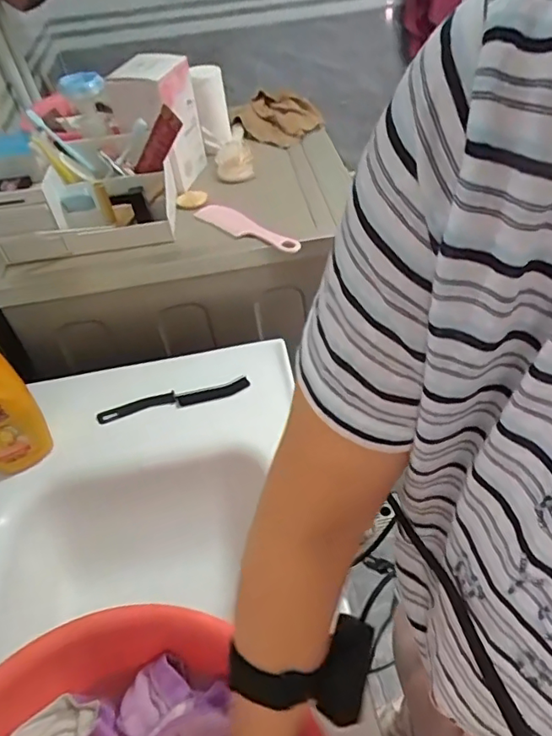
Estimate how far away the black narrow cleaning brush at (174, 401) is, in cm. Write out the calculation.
Edges: (96, 416), (250, 384)
Physical size parallel to the image plane ≈ 21.6 cm
Apparent size = √((250 − 96)² + (416 − 384)²) = 157 px
Focal length ≈ 540 px
Distance from the camera = focal length × physical size ÷ apparent size = 540 × 21.6 ÷ 157 = 74.3 cm
